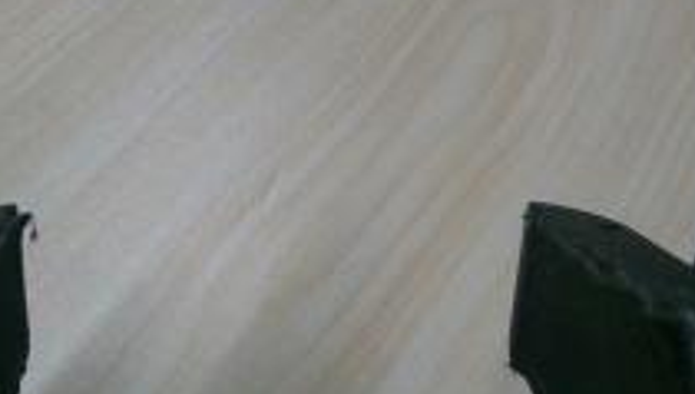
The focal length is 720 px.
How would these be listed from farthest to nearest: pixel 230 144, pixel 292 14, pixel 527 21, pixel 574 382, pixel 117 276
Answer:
pixel 527 21
pixel 292 14
pixel 230 144
pixel 117 276
pixel 574 382

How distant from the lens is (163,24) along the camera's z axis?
157mm

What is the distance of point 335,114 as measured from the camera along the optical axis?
0.514 ft

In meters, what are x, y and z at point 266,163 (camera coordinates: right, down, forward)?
(-0.017, -0.007, 0.145)

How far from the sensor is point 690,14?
20.8 centimetres

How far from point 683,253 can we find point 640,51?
0.058 m

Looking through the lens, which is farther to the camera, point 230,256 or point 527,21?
point 527,21

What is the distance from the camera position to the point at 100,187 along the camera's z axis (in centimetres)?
13.1

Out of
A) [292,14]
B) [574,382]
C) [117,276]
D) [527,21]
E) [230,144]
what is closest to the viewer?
[574,382]

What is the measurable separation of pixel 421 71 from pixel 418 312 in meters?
0.060

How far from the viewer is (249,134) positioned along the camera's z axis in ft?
0.484

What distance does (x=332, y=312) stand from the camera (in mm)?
132

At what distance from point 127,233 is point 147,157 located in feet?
0.058

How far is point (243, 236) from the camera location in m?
0.135

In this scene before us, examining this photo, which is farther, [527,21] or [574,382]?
[527,21]

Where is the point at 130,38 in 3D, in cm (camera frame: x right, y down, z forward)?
(-4.8, -3.5, 15.2)

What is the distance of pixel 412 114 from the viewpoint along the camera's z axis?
16.3 centimetres

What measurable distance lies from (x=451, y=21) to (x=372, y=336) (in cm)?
8.7

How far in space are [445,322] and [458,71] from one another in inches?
2.51

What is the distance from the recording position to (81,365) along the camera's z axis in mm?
113

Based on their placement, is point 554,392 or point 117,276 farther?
point 117,276

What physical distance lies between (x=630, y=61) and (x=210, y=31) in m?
0.104

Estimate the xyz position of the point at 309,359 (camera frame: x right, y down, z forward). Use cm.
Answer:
(-0.7, 2.8, 12.6)
